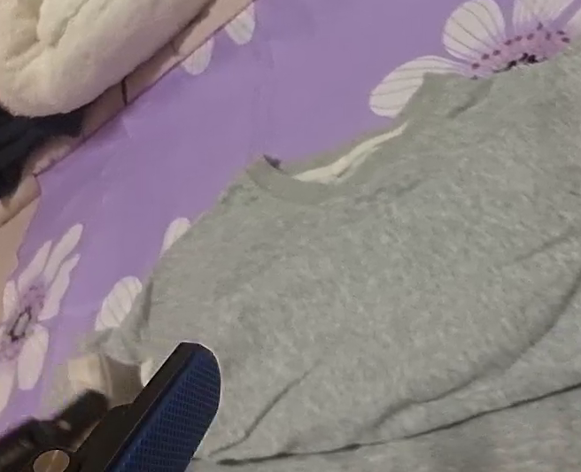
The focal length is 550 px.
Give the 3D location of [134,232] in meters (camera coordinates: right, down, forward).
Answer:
(-0.158, -0.002, 0.534)

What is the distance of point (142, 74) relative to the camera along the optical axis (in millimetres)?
686

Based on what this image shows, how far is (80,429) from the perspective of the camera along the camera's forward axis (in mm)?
281

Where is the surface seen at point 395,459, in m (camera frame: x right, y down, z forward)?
(0.043, 0.103, 0.233)

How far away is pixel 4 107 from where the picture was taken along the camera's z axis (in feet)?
2.44

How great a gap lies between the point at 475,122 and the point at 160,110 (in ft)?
1.46

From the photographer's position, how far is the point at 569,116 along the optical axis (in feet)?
0.77

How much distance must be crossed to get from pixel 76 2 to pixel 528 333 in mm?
607

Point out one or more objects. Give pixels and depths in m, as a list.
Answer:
- small grey sweatshirt (411, 296): 0.283 m

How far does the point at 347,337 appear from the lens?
0.29 meters

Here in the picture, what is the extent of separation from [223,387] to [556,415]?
0.20 metres

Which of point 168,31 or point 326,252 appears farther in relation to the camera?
point 168,31

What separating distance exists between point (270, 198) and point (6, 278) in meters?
0.53

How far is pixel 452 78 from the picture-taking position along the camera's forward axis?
347 mm

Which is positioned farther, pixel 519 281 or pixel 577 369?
pixel 519 281

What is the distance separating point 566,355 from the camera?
0.668 feet

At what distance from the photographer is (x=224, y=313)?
0.36m

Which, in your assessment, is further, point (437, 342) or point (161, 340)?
point (161, 340)
